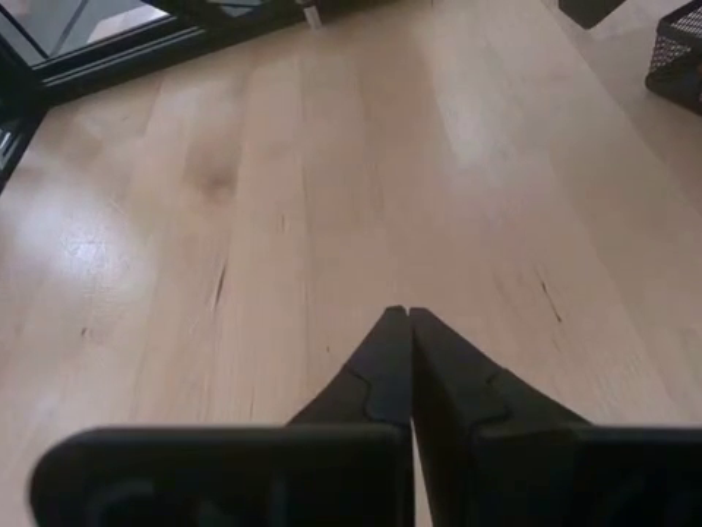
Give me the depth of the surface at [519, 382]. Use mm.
70 mm.
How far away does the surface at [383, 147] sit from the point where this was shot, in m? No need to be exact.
0.30 m.
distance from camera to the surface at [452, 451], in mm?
69 mm.
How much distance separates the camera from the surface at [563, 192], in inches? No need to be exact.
9 in.
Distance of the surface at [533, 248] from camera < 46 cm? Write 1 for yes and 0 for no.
1
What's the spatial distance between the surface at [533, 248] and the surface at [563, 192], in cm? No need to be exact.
4 cm.
